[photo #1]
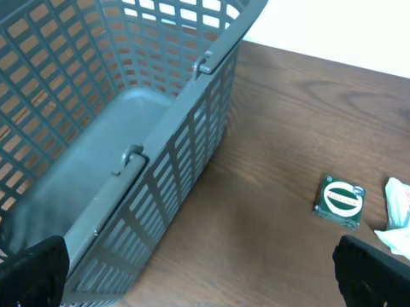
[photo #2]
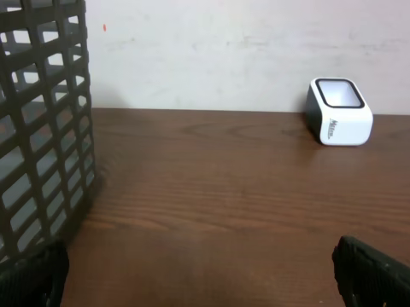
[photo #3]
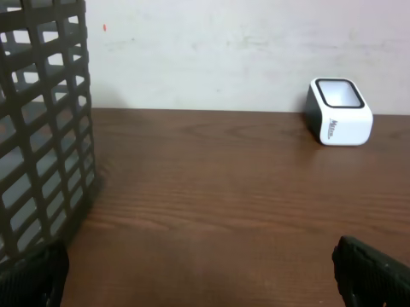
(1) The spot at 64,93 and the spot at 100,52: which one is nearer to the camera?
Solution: the spot at 64,93
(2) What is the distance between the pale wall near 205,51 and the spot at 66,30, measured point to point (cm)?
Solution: about 37.2 cm
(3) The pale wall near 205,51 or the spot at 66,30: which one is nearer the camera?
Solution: the spot at 66,30
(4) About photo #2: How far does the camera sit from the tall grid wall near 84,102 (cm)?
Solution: about 27.1 cm
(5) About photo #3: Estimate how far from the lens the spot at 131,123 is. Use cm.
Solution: about 55.9 cm
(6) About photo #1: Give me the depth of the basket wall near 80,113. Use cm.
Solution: about 48.1 cm
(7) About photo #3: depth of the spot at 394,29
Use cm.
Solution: about 53.0 cm
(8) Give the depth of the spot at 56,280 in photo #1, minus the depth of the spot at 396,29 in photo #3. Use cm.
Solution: -44.0 cm
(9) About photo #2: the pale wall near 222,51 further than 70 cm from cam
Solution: nope
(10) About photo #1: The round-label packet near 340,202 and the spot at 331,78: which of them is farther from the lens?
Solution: the spot at 331,78
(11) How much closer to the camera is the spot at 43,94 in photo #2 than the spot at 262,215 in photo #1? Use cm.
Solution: 24.2 cm
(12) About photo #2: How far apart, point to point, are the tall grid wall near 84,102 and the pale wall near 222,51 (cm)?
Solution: about 35.8 cm
